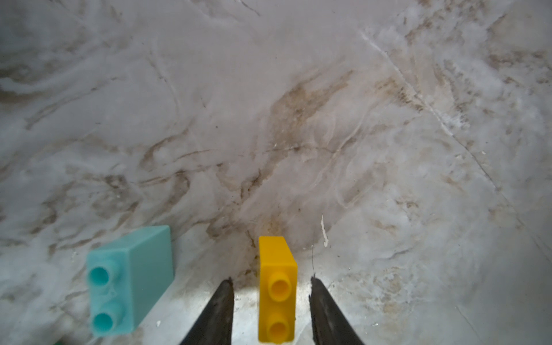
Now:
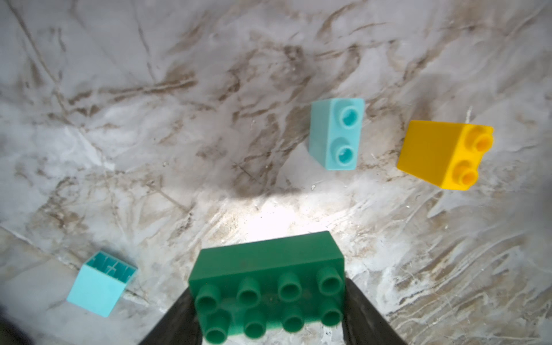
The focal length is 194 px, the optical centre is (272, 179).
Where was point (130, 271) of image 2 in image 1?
out of view
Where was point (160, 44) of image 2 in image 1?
out of view
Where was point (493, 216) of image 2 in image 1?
[392, 337]
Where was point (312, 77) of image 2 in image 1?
[139, 203]
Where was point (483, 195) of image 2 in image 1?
[372, 311]
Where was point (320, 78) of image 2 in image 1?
[148, 203]
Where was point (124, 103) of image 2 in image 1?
out of view
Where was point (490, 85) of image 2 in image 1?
[334, 196]
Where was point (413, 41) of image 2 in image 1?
[242, 163]
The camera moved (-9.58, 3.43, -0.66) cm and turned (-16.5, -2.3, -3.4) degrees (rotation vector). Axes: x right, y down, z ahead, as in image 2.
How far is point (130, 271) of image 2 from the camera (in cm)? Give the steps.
In image 1: out of view, so can't triangulate
Depth by eye ≈ 15.1 cm
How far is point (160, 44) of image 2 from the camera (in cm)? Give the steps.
In image 1: out of view, so can't triangulate
Depth by eye ≈ 11.1 cm
